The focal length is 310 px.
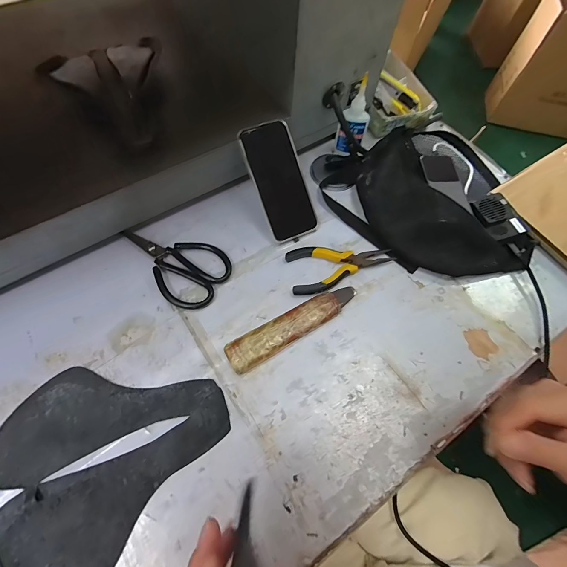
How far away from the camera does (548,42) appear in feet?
4.71

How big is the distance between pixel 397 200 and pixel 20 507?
1.886 ft

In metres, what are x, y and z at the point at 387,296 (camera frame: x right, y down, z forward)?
(0.149, 0.019, 0.444)

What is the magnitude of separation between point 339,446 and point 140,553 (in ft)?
0.75

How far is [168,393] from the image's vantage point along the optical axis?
1.211 ft

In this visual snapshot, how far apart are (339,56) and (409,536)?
0.64 m

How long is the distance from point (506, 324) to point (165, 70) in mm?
665

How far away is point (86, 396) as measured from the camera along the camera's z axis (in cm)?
36.6

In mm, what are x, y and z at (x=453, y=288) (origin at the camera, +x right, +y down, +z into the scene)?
(244, 8, 447)

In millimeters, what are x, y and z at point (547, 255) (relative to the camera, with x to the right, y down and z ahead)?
(399, -43, 471)

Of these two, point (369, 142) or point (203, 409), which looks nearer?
point (203, 409)

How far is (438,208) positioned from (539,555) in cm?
119.8

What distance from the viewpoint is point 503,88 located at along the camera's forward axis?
171.5cm

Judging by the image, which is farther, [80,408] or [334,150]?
[334,150]

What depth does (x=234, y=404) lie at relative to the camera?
37.1cm

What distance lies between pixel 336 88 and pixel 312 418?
1.537ft

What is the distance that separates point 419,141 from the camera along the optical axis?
0.54m

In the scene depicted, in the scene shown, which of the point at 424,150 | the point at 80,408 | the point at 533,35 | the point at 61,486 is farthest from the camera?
the point at 533,35

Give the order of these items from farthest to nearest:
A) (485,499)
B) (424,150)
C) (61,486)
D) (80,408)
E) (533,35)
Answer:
(533,35) > (424,150) > (485,499) > (80,408) > (61,486)

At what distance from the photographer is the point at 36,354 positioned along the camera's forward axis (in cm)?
38.8

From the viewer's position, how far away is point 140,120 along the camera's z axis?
43.4 centimetres

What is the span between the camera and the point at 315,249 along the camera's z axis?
45.1 centimetres

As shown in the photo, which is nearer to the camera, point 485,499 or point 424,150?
point 485,499
